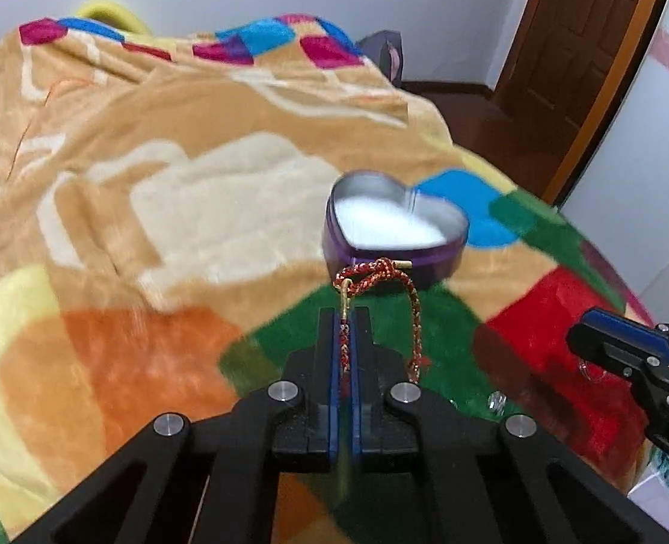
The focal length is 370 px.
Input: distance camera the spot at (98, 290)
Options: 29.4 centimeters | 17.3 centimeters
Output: 17.3 centimeters
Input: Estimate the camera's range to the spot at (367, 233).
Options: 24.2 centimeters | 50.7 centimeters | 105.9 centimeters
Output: 24.2 centimeters
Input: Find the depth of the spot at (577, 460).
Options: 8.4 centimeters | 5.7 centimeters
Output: 5.7 centimeters
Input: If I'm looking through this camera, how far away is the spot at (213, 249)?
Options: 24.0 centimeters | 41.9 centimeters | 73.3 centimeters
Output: 24.0 centimeters
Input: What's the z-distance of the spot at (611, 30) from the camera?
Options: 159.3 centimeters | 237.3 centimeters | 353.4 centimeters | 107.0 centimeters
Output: 107.0 centimeters
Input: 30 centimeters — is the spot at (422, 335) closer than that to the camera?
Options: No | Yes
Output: Yes
